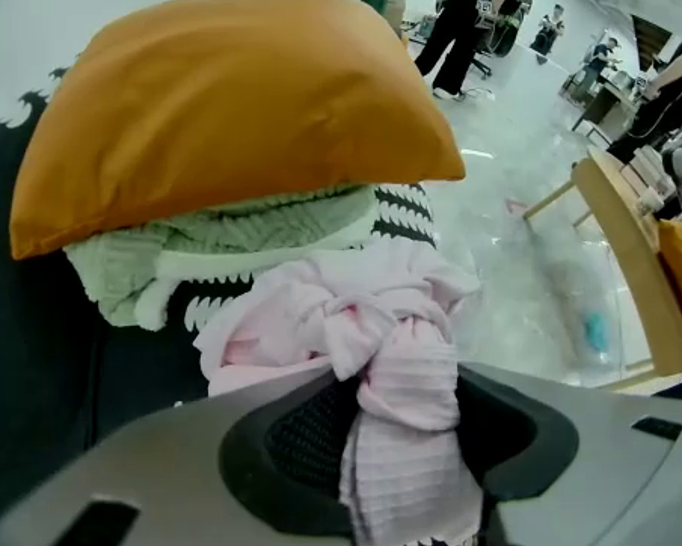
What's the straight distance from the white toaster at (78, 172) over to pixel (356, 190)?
I don't see the white toaster anywhere in the frame.
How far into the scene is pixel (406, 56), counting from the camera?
193 mm
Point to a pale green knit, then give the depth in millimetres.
(210, 248), 283 mm
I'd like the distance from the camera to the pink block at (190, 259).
I don't see a pink block.
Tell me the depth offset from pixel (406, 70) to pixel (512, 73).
1344 mm
